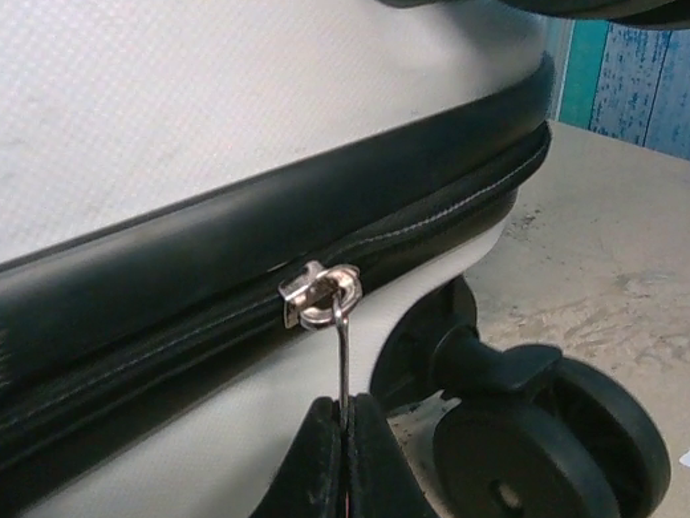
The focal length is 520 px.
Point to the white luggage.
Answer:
(179, 97)

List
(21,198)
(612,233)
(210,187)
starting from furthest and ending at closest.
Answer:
(612,233), (210,187), (21,198)

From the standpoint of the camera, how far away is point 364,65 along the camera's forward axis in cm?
11.6

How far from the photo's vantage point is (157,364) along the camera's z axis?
93mm

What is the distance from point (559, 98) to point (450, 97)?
65.3 centimetres

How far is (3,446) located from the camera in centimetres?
8.0

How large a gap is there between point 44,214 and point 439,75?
0.097 metres

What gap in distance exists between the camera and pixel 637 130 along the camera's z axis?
2.022 ft

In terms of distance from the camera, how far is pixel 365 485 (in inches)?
2.46

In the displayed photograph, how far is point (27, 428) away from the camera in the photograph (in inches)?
3.20

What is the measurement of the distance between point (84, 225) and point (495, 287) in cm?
26.0

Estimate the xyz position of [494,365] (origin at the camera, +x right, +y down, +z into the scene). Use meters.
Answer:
(0.046, 0.033, 0.159)

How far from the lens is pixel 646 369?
0.243m

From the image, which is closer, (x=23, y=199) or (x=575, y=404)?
(x=23, y=199)

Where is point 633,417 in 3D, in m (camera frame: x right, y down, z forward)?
(0.082, 0.045, 0.148)

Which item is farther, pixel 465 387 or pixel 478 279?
pixel 478 279

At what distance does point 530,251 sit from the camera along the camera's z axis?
34.4 centimetres

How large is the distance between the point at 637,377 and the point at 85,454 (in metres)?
0.234
